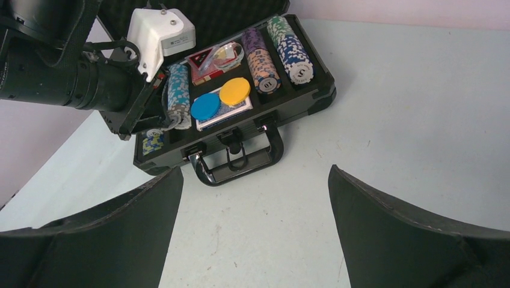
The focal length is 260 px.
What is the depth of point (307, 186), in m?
0.346
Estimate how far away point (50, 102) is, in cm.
23.2
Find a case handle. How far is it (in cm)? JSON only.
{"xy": [215, 176], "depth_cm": 38.3}
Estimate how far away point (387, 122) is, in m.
0.352
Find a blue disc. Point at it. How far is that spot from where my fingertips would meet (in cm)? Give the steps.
Where the fingertips would meet: pixel (254, 173), depth ~ 14.9 cm
Blue disc: pixel (206, 104), depth ~ 40.4 cm
Ahead = object depth - fingertip depth = 40.4 - 14.9 = 25.5 cm
Right of the fingertips ~ -7.7 cm
Down from the fingertips ~ -7.8 cm
Straight-line distance = sqrt(ahead**2 + right**2 + down**2) = sqrt(25.5**2 + (-7.7)**2 + (-7.8)**2) = 27.8 cm
